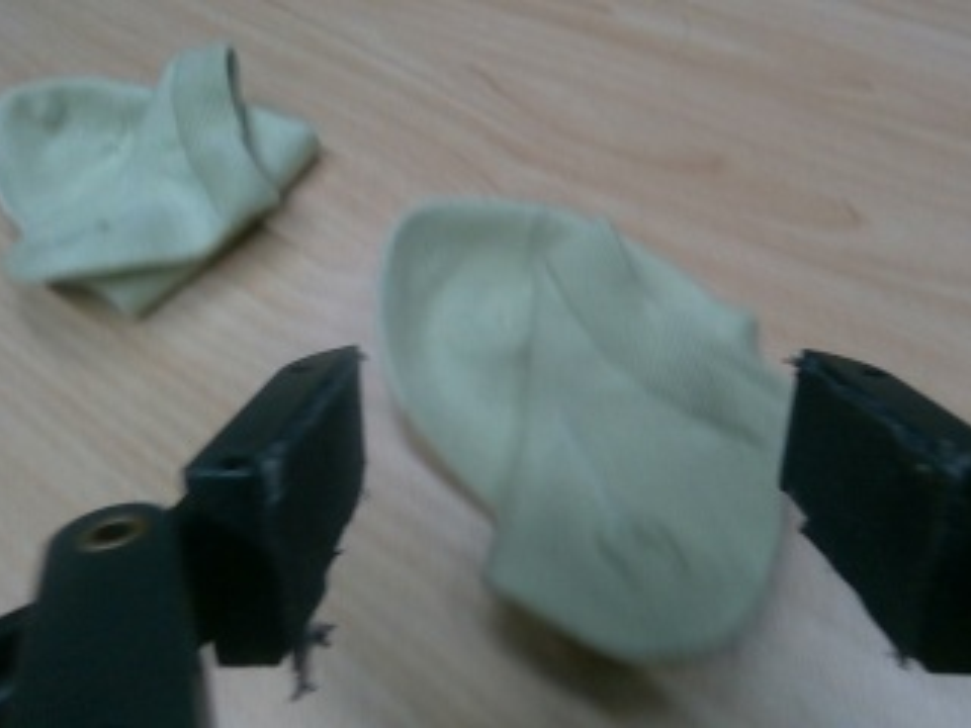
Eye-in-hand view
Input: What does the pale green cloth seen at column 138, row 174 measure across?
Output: Approximately 9.2 centimeters.
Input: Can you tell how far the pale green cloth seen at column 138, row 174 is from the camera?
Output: Its depth is about 19.6 centimeters.
